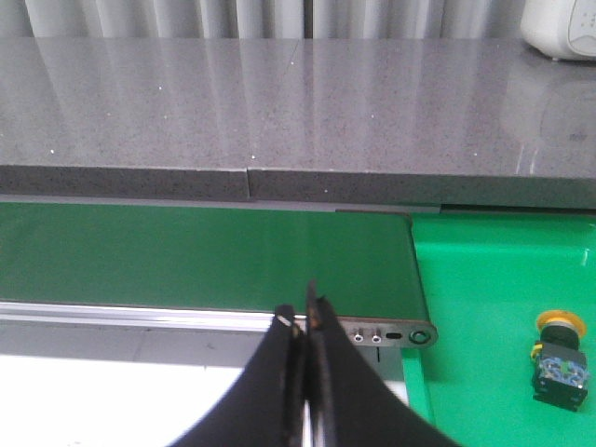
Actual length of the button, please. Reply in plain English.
8.2 cm or so.
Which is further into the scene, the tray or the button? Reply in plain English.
The tray.
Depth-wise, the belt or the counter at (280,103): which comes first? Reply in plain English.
The belt, it seems.
